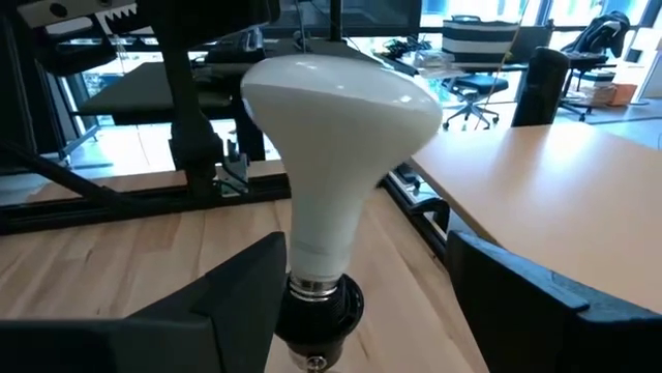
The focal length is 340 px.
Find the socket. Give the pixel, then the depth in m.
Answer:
(322,312), 0.174 m

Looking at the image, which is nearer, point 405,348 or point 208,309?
point 208,309

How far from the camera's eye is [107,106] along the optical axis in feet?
2.70

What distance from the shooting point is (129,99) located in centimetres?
86.5

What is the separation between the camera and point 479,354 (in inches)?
15.05

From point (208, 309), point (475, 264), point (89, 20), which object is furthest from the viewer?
point (89, 20)

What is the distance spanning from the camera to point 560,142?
99.7cm

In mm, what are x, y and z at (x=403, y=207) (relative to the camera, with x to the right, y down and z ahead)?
(127, 37, 633)

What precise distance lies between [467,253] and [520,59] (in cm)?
248.8

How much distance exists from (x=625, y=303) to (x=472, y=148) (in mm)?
957

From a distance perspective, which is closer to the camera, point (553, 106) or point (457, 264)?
point (457, 264)

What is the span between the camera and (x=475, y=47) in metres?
2.00

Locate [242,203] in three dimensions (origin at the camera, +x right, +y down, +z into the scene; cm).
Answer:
(-18.1, 3.0, 64.9)

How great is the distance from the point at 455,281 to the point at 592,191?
2.722ft

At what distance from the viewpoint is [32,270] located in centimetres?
48.4

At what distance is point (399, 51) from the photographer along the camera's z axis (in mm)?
2246

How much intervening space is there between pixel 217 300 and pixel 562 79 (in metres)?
1.37

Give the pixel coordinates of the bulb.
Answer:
[336, 128]

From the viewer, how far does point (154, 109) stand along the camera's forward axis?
2.784 feet
